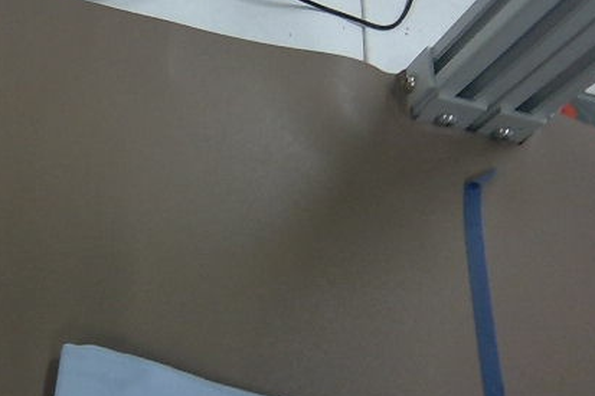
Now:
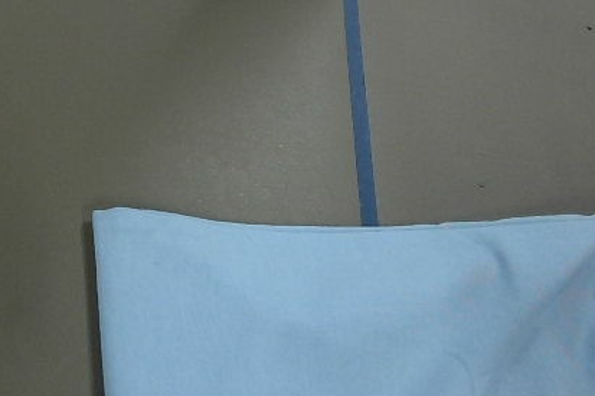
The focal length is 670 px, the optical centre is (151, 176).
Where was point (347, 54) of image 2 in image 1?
[480, 357]
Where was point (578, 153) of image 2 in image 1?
out of view
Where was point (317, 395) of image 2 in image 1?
out of view
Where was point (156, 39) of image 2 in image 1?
[225, 352]
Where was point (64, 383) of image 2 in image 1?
out of view
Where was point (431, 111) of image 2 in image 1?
out of view
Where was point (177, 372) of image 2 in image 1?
out of view
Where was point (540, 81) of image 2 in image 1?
out of view
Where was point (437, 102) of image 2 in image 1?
out of view
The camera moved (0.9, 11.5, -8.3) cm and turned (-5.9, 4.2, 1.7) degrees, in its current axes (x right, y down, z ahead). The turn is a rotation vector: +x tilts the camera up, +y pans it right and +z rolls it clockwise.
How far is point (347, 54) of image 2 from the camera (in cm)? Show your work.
In image 1: (480, 357)
Lens distortion: small
Corrected for the turn = (480, 357) rotated by (5.9, -4.2, -1.7) degrees = (419, 272)
Shift in y = 272 - 54 = 218 px
Pixels from centre = 272 - 176 = 96 px
Depth = (focal length · move down - pixels from centre · move ahead) / shift = (670 · 11.5 - 96 · (-8.3)) / 218 = (7705 - (-796.8)) / 218 = 8501.8 / 218 = 39.0 cm
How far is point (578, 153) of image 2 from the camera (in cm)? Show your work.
In image 1: out of view, so can't triangulate
Depth ≈ 40.7 cm
